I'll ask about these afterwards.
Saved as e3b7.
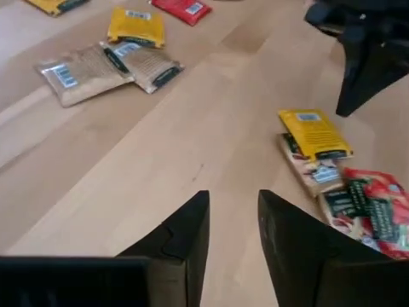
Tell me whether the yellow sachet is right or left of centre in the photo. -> Left
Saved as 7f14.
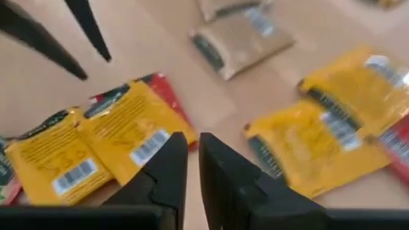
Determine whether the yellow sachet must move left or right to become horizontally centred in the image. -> Right
